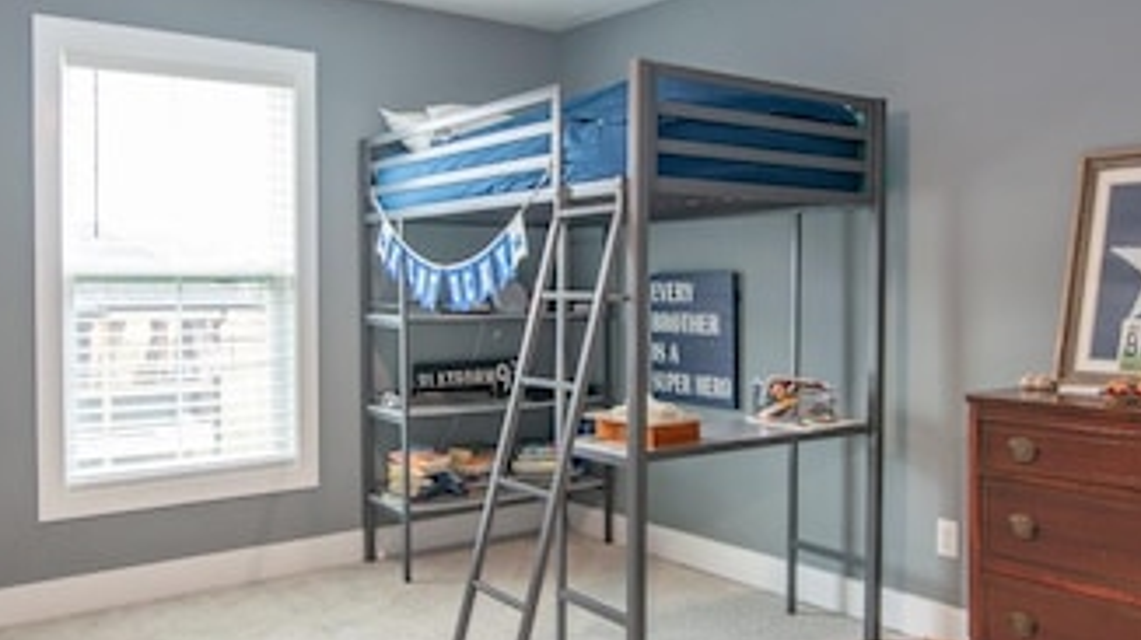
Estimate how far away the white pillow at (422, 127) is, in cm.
411.7
